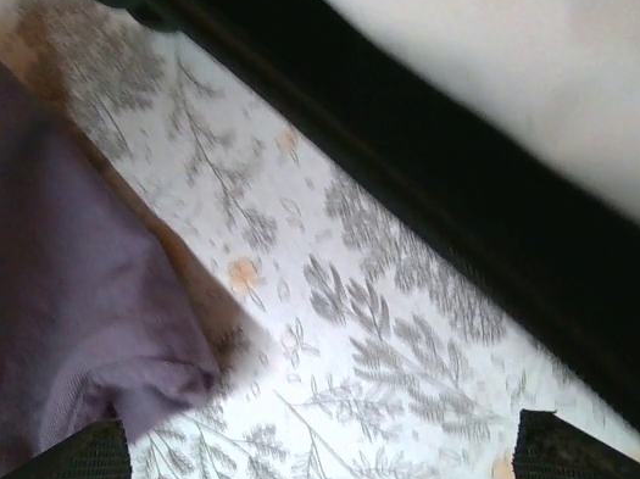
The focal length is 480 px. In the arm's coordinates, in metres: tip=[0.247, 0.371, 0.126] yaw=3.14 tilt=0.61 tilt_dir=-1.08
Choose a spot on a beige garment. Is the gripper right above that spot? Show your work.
Beige garment: at (556, 82)
Spot straight below the gripper: (405, 370)
Offset right in the image ≈ 0.052 m
Offset up in the image ≈ 0.086 m
Image right, in the arm's axes = (cos(yaw), sin(yaw)) = (cos(3.14), sin(3.14)) = (-1.000, 0.002)
Image up, in the arm's axes = (-sin(yaw), cos(yaw)) = (-0.002, -1.000)
Move = offset right · image right + offset up · image up = 0.052 · (-1.000, 0.002) + 0.086 · (-0.002, -1.000) = (-0.052, -0.086) m
New position = tip + move = (0.247, 0.371) + (-0.052, -0.086) = (0.195, 0.285) m
Distance to move = √((-0.052)² + (-0.086)²) = 0.100 m
Lined up (within 0.02 m)? 0.100 ≥ 0.02, so no
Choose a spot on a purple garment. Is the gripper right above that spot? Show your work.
Purple garment: at (6, 252)
Spot straight below the gripper: (405, 370)
Offset right in the image ≈ -0.172 m
Offset up in the image ≈ 0.054 m
Image right, in the arm's axes = (cos(yaw), sin(yaw)) = (cos(3.14), sin(3.14)) = (-1.000, 0.002)
Image up, in the arm's axes = (-sin(yaw), cos(yaw)) = (-0.002, -1.000)
Move = offset right · image right + offset up · image up = -0.172 · (-1.000, 0.002) + 0.054 · (-0.002, -1.000) = (0.172, -0.054) m
New position = tip + move = (0.247, 0.371) + (0.172, -0.054) = (0.419, 0.317) m
Distance to move = √(0.172² + (-0.054)²) = 0.180 m
Lined up (within 0.02 m)? 0.180 ≥ 0.02, so no
